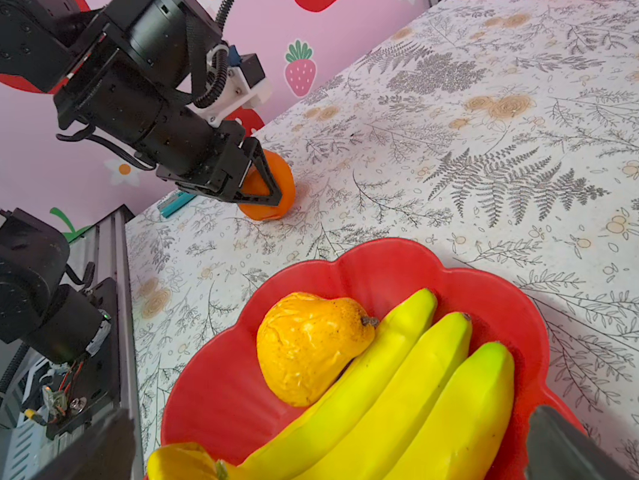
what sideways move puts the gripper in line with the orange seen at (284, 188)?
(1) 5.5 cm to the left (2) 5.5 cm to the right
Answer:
1
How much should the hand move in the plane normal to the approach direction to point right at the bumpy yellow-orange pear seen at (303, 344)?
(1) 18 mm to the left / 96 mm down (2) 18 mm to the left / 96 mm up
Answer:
1
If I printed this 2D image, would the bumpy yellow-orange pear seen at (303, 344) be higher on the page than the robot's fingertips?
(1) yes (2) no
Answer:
1
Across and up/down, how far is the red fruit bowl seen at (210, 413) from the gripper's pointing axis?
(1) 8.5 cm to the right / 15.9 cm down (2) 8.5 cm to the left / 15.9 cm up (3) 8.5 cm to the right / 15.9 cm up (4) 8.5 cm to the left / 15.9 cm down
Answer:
4
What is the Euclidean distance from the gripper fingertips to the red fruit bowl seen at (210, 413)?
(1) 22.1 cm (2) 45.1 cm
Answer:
1
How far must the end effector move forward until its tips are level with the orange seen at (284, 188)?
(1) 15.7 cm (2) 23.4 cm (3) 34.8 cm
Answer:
3
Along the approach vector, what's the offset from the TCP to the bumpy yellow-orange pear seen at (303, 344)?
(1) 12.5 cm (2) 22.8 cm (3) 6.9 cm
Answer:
1
